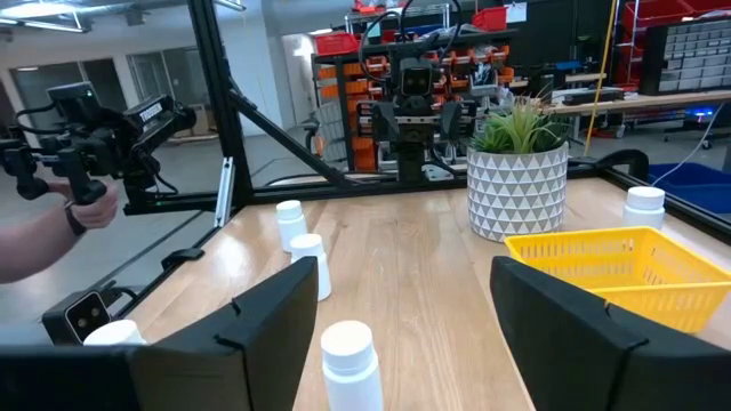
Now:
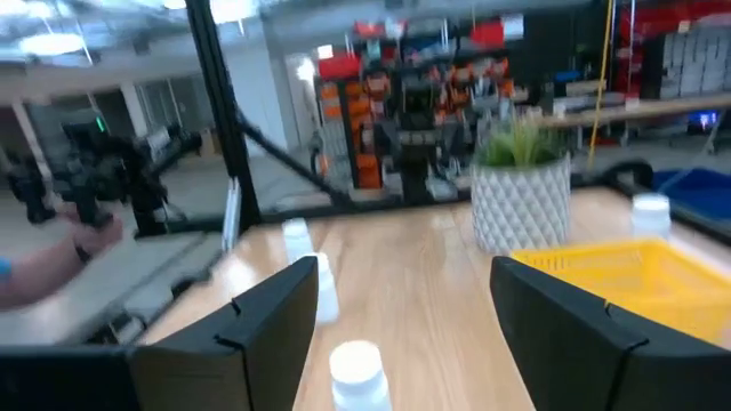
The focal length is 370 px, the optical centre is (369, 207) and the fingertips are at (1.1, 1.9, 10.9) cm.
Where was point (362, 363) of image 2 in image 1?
[354, 342]
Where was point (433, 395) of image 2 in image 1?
[423, 373]
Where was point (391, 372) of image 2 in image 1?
[381, 350]
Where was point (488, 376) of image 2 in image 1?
[478, 356]
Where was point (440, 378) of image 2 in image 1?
[430, 357]
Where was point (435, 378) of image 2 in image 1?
[425, 356]
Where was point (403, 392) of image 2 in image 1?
[393, 370]
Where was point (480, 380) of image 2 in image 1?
[470, 360]
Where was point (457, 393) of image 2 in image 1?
[446, 371]
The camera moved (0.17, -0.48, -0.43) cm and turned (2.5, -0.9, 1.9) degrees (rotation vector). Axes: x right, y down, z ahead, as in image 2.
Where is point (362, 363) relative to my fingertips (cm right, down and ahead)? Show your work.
In image 1: (354, 342)
Lens distortion: small
With the camera's turn undone = (354, 342) rotated by (-2.5, 0.9, -1.9) degrees = (364, 361)
Disparity in x = 364 - 362 = 2 px, too small to triangulate
Depth ~ 23.9 cm
Right of the camera = (x - centre x) * depth / focal length = (362 - 369) * 23.9 / 370 = -0.5 cm
Down from the camera = (y - centre y) * depth / focal length = (363 - 207) * 23.9 / 370 = 10.1 cm
Offset = (right, down, depth) - fingertips = (-0.5, 10.1, 23.9) - (1.1, 1.9, 10.9) = (-1.6, 8.2, 13.0) cm
Between the fingers? no
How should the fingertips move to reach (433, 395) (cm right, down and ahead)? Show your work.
In image 1: (423, 373)
Lens distortion: small
With the camera's turn undone = (423, 373) rotated by (-2.5, 0.9, -1.9) degrees = (436, 391)
Disparity in y = 391 - 395 = -4 px, too small to triangulate
Depth ~ 30.4 cm
Right of the camera ~ 5.3 cm
Down from the camera ~ 15.6 cm
Offset = (right, down, depth) - fingertips = (5.3, 15.6, 30.4) - (1.1, 1.9, 10.9) = (4.2, 13.7, 19.5) cm
Between the fingers? no
